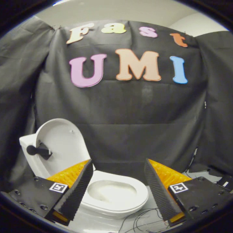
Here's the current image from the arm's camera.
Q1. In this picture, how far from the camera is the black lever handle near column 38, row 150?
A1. 33.1 centimetres.

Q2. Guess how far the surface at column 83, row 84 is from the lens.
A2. 74.8 centimetres.

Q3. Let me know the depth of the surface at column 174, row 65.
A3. 70.0 centimetres.

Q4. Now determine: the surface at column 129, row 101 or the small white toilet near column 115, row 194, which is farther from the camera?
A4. The surface at column 129, row 101.

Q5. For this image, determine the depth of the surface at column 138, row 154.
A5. 78.3 centimetres.

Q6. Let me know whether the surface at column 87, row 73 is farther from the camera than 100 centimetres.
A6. No.

